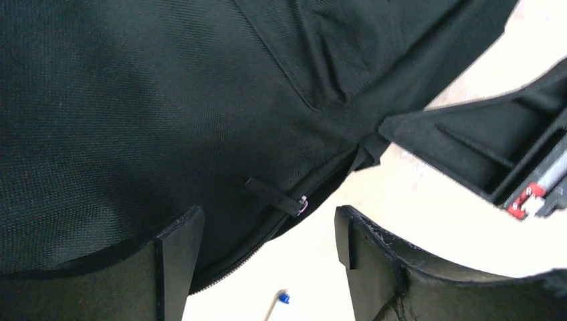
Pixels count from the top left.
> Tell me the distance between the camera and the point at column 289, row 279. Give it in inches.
9.1 inches.
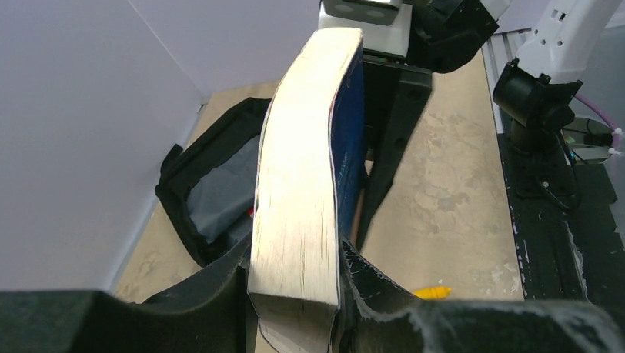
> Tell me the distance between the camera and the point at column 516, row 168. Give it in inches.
19.4 inches.
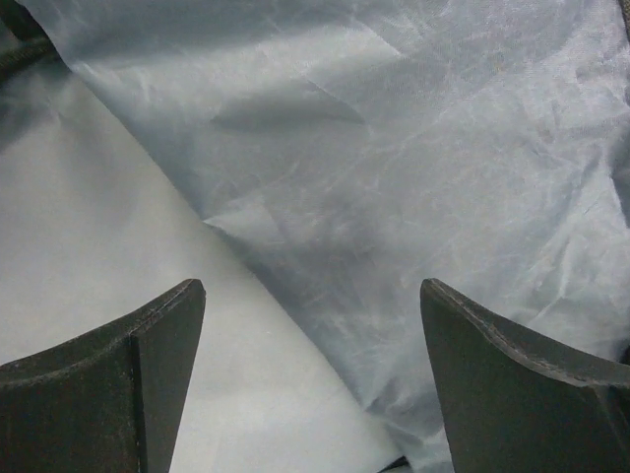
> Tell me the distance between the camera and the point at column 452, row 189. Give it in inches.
7.7 inches.
